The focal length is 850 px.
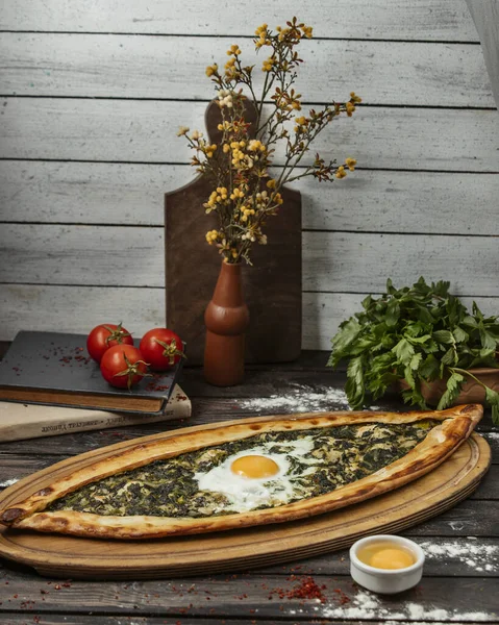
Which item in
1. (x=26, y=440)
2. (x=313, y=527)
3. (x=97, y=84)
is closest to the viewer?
(x=313, y=527)

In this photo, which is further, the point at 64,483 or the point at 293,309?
the point at 293,309

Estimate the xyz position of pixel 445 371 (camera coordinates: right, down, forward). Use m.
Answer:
(0.53, 0.16, 2.31)

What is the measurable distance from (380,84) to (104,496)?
1.53 m

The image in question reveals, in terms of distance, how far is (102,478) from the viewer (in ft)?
6.06

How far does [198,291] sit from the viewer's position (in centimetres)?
269

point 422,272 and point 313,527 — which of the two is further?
point 422,272

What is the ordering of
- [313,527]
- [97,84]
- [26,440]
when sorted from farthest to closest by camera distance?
1. [97,84]
2. [26,440]
3. [313,527]

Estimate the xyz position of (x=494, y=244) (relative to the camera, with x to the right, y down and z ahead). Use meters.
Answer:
(0.79, -0.22, 2.73)

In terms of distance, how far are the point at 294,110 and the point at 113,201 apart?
0.64 m

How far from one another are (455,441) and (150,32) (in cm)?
150

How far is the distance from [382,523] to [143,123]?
1.48 metres

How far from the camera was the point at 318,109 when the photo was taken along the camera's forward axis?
262cm

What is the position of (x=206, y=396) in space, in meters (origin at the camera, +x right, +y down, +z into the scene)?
(-0.12, 0.24, 2.47)

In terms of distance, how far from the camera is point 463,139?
2.64 meters

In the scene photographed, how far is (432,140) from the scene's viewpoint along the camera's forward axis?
264 cm

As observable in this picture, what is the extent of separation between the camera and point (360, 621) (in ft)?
4.97

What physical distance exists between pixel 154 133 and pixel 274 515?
4.56ft

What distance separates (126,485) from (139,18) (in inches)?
57.1

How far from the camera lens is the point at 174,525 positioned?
1.66 metres

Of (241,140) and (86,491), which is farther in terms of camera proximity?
(241,140)

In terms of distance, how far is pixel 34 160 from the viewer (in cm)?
267

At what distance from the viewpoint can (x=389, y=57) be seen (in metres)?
2.57
